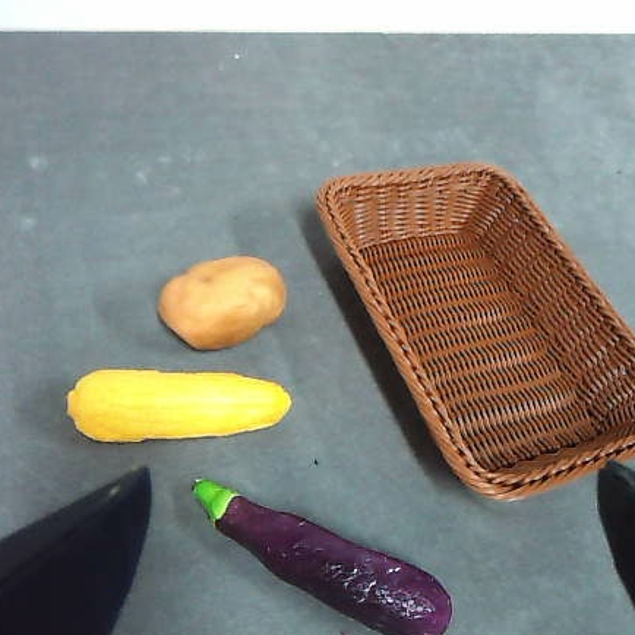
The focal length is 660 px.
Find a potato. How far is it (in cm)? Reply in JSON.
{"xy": [217, 303], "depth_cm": 44.7}
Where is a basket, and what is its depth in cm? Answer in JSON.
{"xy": [533, 384], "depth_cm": 52.9}
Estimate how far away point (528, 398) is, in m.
0.519
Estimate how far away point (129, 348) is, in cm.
46.8
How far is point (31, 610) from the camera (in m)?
0.092
